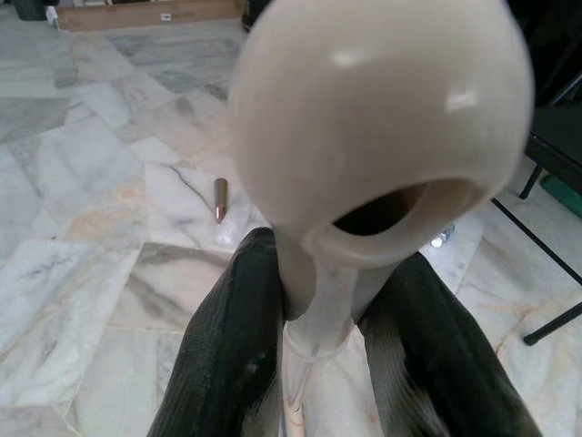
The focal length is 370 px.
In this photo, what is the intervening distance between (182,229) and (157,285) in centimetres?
18.8

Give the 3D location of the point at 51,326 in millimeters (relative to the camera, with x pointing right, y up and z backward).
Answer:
(-559, -250, -839)

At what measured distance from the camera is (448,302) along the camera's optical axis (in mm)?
66

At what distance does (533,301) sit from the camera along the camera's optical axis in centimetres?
101.0

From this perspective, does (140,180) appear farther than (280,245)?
Yes

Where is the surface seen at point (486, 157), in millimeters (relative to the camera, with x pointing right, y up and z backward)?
(30, 9, -59)

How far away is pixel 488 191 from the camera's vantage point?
0.069m

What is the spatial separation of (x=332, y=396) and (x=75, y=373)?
54.8cm

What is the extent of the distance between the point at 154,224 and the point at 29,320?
37.1 cm

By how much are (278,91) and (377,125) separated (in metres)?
0.017

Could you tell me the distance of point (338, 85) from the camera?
53 mm

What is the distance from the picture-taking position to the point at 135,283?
3.047ft

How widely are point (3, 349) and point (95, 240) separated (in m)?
0.318

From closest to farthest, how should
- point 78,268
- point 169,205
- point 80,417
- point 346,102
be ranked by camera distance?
point 346,102 → point 80,417 → point 78,268 → point 169,205

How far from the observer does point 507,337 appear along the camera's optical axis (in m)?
0.928

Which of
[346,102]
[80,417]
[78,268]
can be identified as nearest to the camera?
[346,102]

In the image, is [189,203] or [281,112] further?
[189,203]

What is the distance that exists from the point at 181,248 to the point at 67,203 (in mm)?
393

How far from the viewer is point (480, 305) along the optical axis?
0.984 m

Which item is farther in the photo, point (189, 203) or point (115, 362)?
point (189, 203)

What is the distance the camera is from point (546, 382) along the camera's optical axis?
858mm

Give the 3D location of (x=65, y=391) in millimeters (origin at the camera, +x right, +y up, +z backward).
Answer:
(-471, -356, -751)

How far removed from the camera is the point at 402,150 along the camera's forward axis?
2.31 inches
